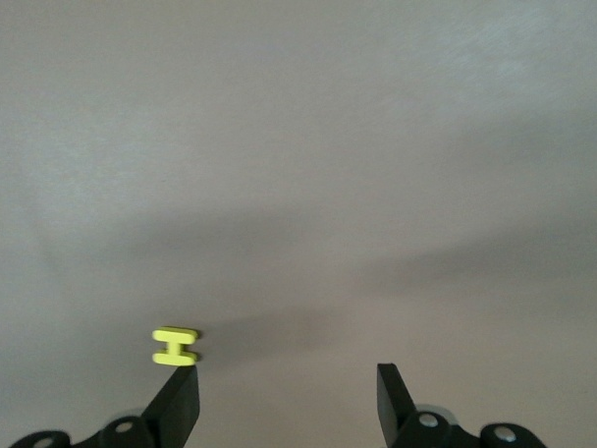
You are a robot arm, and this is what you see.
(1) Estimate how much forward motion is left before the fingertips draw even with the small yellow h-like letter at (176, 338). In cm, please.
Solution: 12.7 cm
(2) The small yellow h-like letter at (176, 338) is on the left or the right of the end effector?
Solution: left
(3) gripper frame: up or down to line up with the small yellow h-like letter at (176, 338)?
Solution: down
